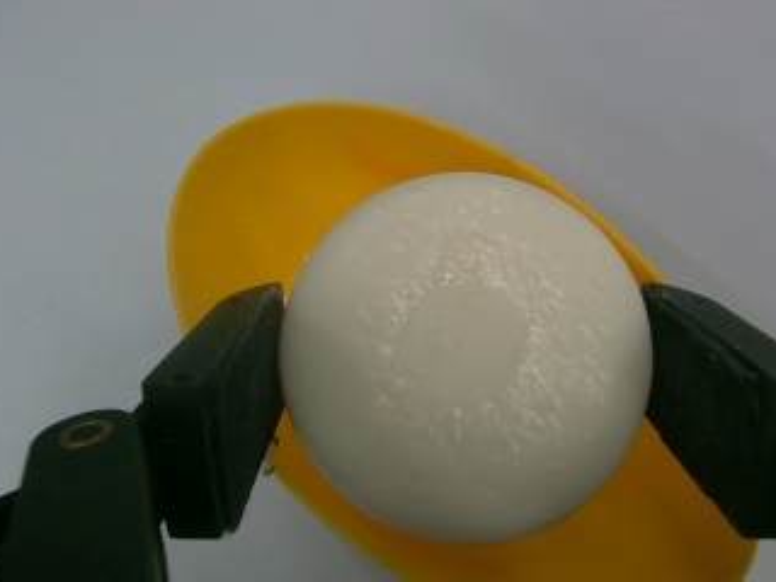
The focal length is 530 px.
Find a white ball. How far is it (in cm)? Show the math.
Location: (466, 343)
Edge pixels: (300, 274), (632, 440)
Apparent span = sqrt((632 - 300)^2 + (440 - 274)^2) = 371 px
Real span: about 5.6 cm
Depth = focal length * real span / apparent span = 530 * 5.6 / 371 = 8.0 cm
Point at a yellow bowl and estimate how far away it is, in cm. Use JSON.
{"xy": [277, 175], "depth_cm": 11.9}
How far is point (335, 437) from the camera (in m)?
0.075
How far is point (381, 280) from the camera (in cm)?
7.7
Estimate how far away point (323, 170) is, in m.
0.121
